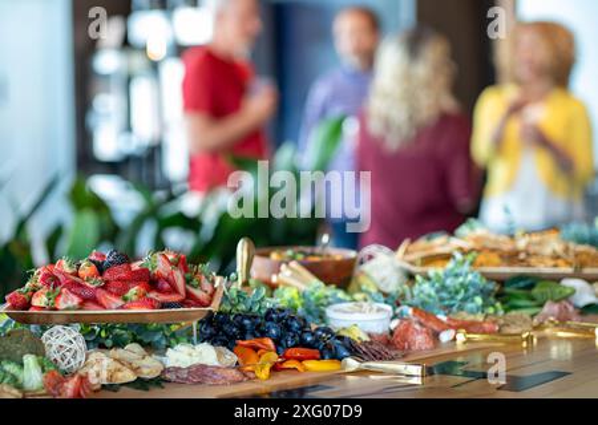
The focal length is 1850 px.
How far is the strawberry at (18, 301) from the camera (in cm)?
349.7
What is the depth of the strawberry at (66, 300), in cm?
344.2
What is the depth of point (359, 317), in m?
4.068
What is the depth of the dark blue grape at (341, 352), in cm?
368.9
